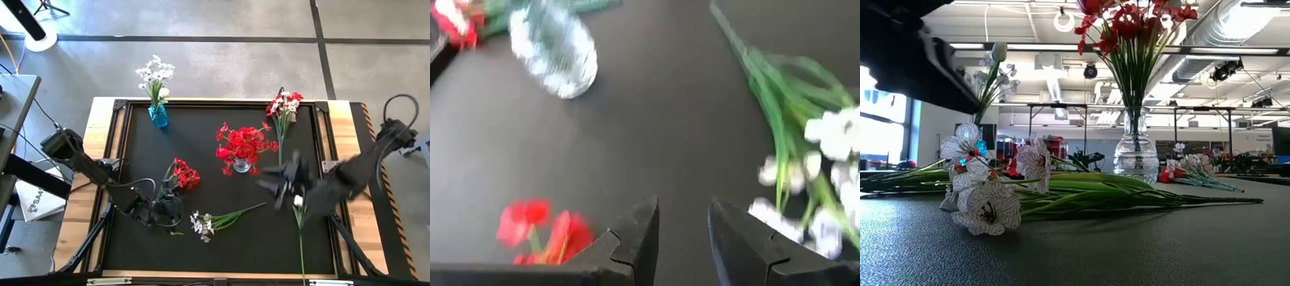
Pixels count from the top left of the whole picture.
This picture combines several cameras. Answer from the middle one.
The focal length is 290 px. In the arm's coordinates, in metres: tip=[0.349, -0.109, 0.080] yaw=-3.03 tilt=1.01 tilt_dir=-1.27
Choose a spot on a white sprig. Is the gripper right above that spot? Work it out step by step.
White sprig: pixel (853, 175)
Spot straight below the gripper: (716, 268)
Offset right in the picture: about 0.090 m
Offset up in the picture: about 0.046 m
Picture right, in the arm's axes = (cos(yaw), sin(yaw)) = (cos(-3.03), sin(-3.03)) = (-0.994, -0.111)
Picture up, in the arm's axes = (-sin(yaw), cos(yaw)) = (0.111, -0.994)
Move = offset right * picture right + offset up * picture up = 0.090 * (-0.994, -0.111) + 0.046 * (0.111, -0.994) = (-0.084, -0.056) m
Target = tip + move = (0.349, -0.109) + (-0.084, -0.056) = (0.265, -0.165) m
Distance to move = sqrt((-0.084)^2 + (-0.056)^2) = 0.101 m
Lined up (within 0.02 m)? 0.101 >= 0.02, so no
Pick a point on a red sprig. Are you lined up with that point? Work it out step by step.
Red sprig: pixel (561, 238)
Spot straight below the gripper: (716, 268)
Offset right in the picture: about -0.104 m
Offset up in the picture: about 0.025 m
Picture right, in the arm's axes = (cos(yaw), sin(yaw)) = (cos(-3.03), sin(-3.03)) = (-0.994, -0.111)
Picture up, in the arm's axes = (-sin(yaw), cos(yaw)) = (0.111, -0.994)
Move = offset right * picture right + offset up * picture up = -0.104 * (-0.994, -0.111) + 0.025 * (0.111, -0.994) = (0.106, -0.013) m
Target = tip + move = (0.349, -0.109) + (0.106, -0.013) = (0.455, -0.122) m
Distance to move = sqrt(0.106^2 + (-0.013)^2) = 0.107 m
Lined up (within 0.02 m)? 0.107 >= 0.02, so no
